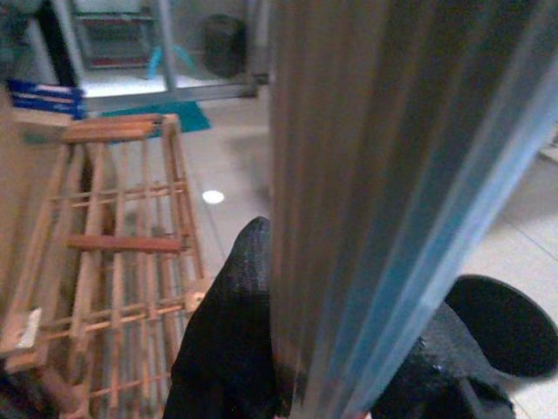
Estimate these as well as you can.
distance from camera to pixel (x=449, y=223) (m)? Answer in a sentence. The estimated depth of pixel (x=449, y=223) from the camera is 0.046 metres.
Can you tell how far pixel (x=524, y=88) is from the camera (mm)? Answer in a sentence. Pixel (x=524, y=88) sits 37 millimetres from the camera.
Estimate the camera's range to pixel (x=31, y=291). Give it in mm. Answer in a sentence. Seen from the camera, pixel (x=31, y=291) lies at a depth of 486 millimetres.
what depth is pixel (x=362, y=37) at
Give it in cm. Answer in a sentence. From the lens, pixel (x=362, y=37) is about 3.6 centimetres away.
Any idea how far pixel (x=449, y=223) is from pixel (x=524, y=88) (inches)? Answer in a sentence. The real-world distance between pixel (x=449, y=223) and pixel (x=524, y=88) is approximately 0.7 inches.
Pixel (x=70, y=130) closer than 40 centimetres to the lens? no
